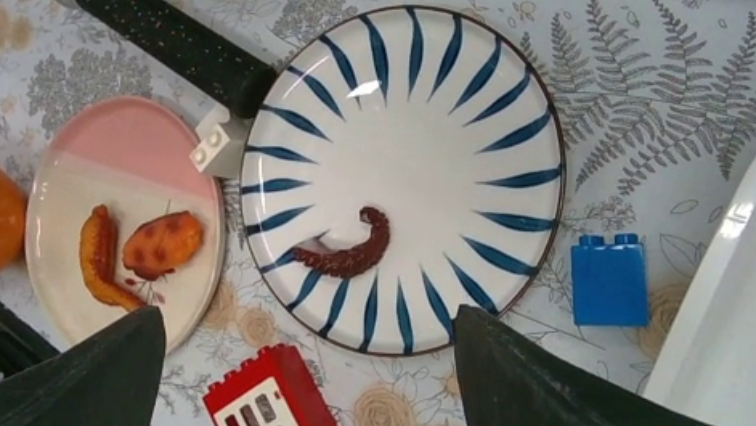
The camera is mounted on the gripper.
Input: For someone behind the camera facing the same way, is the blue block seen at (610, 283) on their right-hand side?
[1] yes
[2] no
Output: [1] yes
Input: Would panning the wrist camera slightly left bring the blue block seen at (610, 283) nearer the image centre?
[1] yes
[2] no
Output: [2] no
